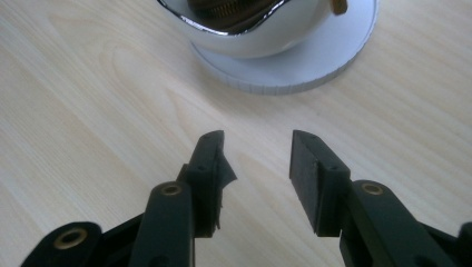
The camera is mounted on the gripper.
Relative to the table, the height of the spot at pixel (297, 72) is 0.6 inches.
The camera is 7.3 inches above the table.
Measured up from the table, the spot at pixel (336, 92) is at 0.0 inches.
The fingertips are 2.9 inches off the table.
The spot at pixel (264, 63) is 0.6 inches above the table.
